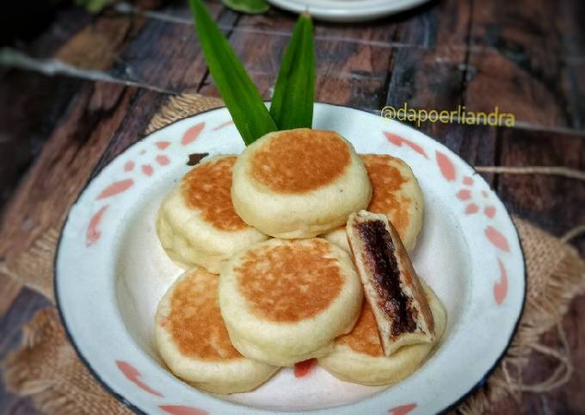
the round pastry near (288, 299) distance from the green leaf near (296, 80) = 12.9cm
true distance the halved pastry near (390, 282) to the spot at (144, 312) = 13.0cm
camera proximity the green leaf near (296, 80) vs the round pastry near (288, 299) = the round pastry
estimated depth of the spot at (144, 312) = 46.1cm
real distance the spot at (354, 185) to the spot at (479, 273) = 7.9cm
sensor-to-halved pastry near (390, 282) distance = 42.3cm
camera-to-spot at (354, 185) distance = 43.3cm
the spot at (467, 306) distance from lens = 43.4cm
